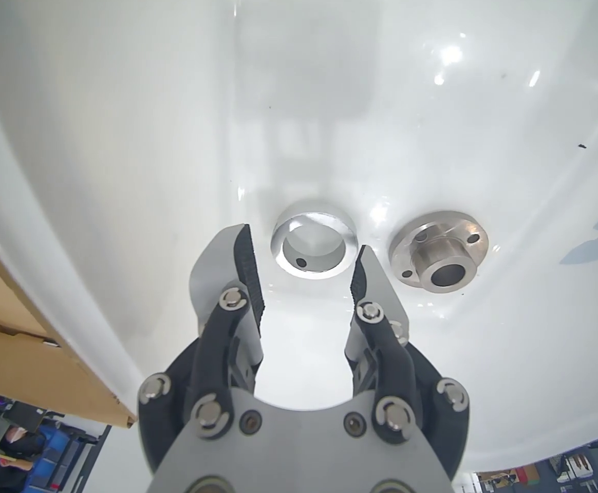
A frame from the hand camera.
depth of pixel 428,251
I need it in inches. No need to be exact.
About 5 in from the camera.
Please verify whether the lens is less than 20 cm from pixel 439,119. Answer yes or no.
yes
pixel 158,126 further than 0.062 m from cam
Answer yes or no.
yes
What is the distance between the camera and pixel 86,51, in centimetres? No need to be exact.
Approximately 10 cm.
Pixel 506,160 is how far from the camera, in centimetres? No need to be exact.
That's 12 cm.
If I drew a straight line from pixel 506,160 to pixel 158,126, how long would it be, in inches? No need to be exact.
roughly 7 in
